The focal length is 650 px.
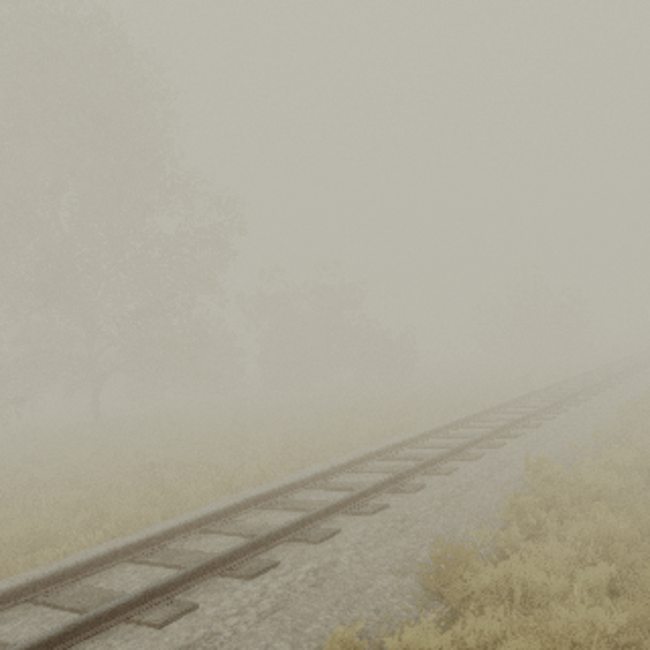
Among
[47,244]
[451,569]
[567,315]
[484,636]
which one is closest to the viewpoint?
[484,636]

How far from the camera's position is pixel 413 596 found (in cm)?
633

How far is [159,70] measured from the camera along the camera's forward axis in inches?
1279

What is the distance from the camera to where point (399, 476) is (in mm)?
10149

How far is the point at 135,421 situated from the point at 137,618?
24.8 meters

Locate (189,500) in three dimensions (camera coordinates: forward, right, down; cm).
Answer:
(1210, -252, 337)

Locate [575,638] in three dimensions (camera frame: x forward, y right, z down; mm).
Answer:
(4640, 1997, 2495)

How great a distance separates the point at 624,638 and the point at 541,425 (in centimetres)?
1026

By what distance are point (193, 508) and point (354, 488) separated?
3.55m

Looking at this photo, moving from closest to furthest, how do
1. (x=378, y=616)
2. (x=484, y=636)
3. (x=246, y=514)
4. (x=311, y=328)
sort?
(x=484, y=636) → (x=378, y=616) → (x=246, y=514) → (x=311, y=328)

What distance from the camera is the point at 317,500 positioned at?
31.7 ft

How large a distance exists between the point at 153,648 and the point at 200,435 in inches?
693

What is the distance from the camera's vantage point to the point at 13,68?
2717cm

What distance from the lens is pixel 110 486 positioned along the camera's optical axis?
13412mm

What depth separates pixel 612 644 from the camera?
4998 mm

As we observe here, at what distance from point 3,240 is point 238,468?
15403mm

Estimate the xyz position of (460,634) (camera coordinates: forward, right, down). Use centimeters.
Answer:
(542, 123, 283)

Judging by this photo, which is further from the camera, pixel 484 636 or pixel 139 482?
pixel 139 482

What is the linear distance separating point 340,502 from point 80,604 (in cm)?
360

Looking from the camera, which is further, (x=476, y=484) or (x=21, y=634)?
(x=476, y=484)

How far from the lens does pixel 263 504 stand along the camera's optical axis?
32.0 feet

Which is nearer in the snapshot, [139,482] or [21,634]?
[21,634]
